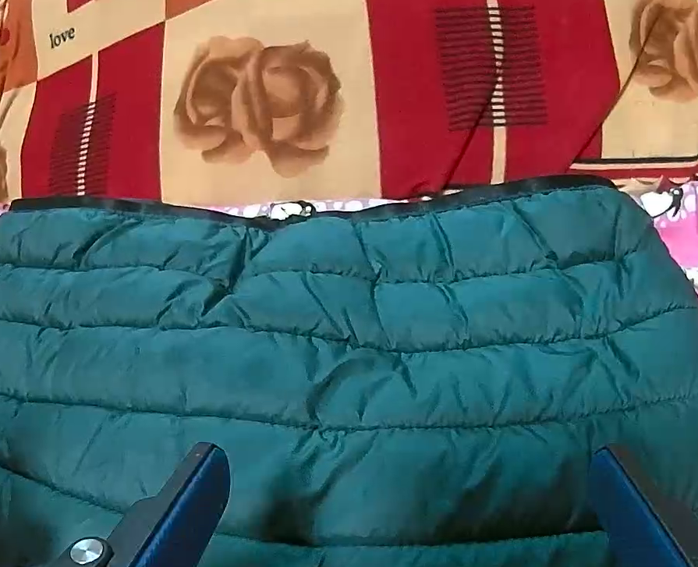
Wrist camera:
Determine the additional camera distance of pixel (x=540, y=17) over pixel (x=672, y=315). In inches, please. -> 9.6 inches
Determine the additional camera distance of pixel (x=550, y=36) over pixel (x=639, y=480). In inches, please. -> 13.6 inches
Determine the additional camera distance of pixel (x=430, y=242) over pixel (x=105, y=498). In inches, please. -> 3.6 inches
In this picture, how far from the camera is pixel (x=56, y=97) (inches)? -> 23.0 inches
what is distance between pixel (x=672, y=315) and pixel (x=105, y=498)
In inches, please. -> 9.8 inches
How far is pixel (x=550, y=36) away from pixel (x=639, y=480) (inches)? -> 19.0 inches
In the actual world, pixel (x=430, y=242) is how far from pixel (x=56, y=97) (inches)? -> 25.4 inches
